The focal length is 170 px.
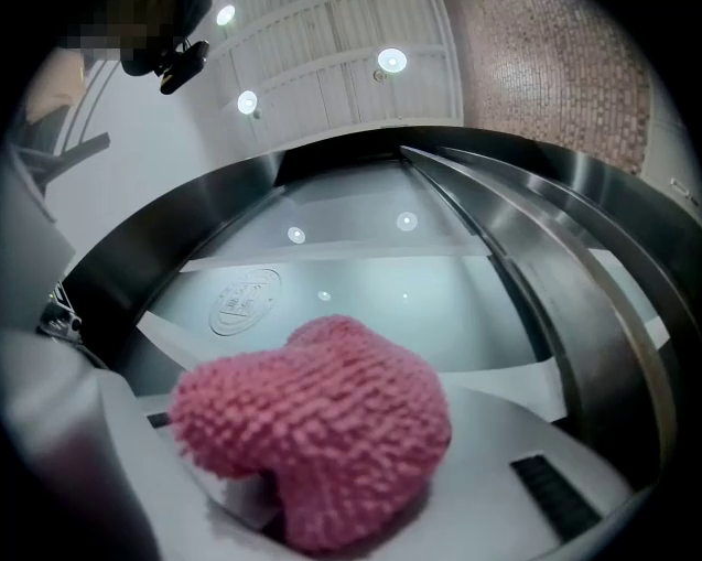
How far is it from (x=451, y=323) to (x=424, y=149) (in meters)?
1.222

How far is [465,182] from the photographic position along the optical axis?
0.539 ft

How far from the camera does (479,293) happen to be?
0.150m

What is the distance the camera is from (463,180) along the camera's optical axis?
168mm

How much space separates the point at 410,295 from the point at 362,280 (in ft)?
0.200

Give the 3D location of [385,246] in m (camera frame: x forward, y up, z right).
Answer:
(0.244, 0.051, 0.051)

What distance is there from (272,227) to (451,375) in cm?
46.3

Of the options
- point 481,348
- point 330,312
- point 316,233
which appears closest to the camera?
point 481,348

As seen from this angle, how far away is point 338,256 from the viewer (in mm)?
248

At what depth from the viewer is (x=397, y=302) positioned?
167 mm

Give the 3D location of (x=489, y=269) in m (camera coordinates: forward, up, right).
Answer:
(0.167, 0.013, 0.168)

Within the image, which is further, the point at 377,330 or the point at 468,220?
the point at 468,220

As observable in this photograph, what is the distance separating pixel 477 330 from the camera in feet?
0.410

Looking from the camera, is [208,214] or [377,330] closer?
[377,330]

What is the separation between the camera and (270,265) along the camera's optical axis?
26.9 cm

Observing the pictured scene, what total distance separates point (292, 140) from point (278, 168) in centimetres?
371.7

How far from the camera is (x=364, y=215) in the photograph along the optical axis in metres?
0.340
